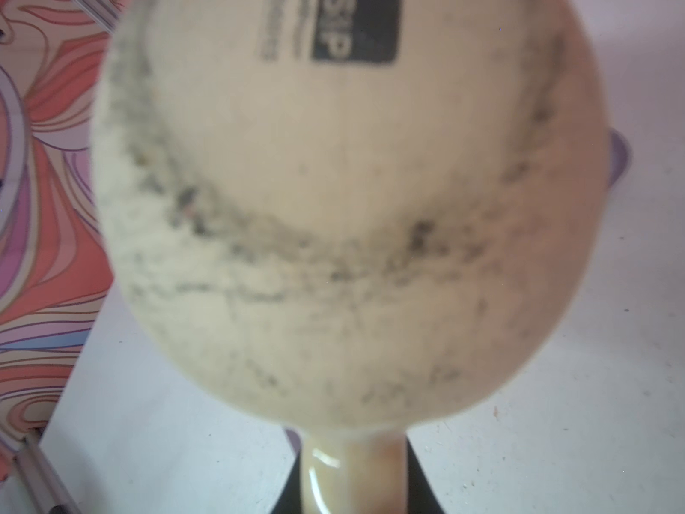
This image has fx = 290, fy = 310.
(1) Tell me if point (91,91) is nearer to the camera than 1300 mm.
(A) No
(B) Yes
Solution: B
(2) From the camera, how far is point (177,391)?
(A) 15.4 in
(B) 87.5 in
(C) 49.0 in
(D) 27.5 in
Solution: A
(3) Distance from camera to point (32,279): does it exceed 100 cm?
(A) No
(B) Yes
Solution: A
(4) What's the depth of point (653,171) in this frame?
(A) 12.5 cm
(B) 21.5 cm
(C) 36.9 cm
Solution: B
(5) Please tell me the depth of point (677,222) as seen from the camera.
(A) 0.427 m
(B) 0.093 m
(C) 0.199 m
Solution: C
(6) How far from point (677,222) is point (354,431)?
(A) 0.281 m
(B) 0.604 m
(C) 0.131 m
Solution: A
